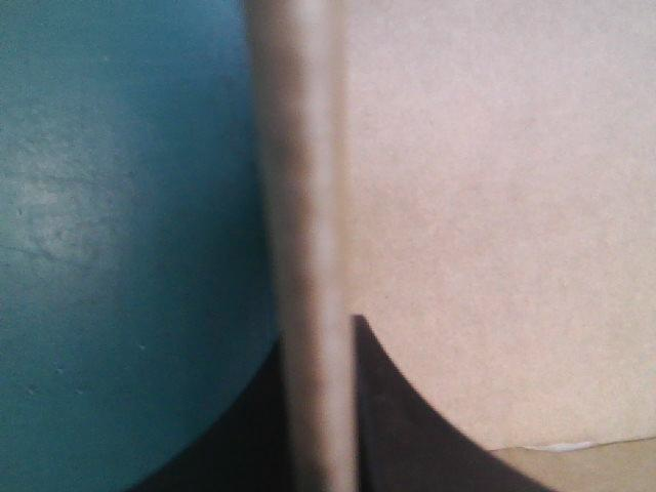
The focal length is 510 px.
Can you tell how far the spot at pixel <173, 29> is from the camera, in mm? 149 millimeters.
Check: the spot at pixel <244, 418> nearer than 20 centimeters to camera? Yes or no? Yes.
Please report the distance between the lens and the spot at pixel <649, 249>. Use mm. 177 millimeters.
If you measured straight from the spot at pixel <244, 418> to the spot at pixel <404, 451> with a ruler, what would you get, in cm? 2.4 centimeters.
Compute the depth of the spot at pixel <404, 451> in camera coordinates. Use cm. 6.7 centimeters.
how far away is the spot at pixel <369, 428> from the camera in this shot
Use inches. 2.8 inches.
